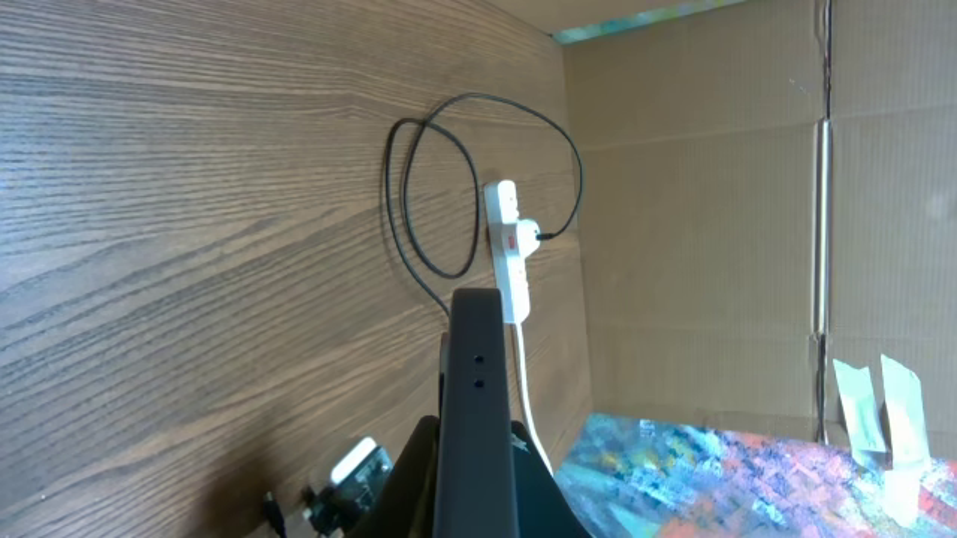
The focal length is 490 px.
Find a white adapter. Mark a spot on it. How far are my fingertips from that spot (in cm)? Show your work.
Where the fingertips would meet: pixel (475, 441), depth ≈ 9.5 cm
White adapter: pixel (513, 232), depth ≈ 66.7 cm
Ahead = object depth - fingertip depth = 66.7 - 9.5 = 57.2 cm
Right of the fingertips ≈ 4.7 cm
Down from the fingertips ≈ -8.5 cm
Total distance = √(ahead² + right² + down²) = √(57.2² + 4.7² + (-8.5)²) = 58.0 cm
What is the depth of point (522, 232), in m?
0.669
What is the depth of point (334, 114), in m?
0.437
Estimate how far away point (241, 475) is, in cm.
35.1
